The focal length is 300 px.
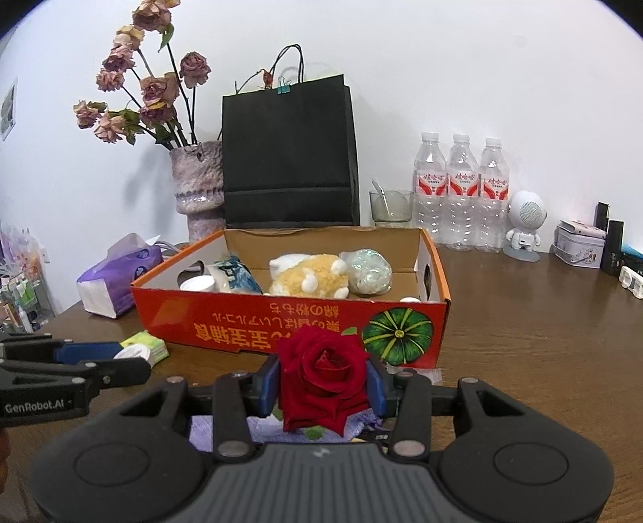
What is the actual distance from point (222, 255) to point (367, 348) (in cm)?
32.7

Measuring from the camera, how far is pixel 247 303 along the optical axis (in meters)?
0.252

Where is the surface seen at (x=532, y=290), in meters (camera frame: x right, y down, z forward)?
(0.316, 0.001, 0.371)

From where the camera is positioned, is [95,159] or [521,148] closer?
[521,148]

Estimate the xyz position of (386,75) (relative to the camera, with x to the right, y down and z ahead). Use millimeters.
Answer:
(125, -424, 471)

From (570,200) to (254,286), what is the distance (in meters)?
0.658

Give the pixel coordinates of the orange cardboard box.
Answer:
(257, 326)

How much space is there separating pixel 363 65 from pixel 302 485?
651 millimetres

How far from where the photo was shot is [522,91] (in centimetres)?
40.0

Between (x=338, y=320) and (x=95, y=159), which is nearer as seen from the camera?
(x=338, y=320)

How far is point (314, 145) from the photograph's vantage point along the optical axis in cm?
47.0

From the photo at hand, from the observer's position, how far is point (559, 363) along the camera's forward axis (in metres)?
0.226

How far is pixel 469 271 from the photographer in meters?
0.445

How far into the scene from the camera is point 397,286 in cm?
40.4

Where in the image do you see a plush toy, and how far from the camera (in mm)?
[310,276], 315 mm

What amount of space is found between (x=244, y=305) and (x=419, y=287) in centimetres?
23.8

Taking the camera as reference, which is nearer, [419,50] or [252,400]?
[252,400]

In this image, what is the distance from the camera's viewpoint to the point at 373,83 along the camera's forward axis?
487 mm

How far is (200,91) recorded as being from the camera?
567 millimetres
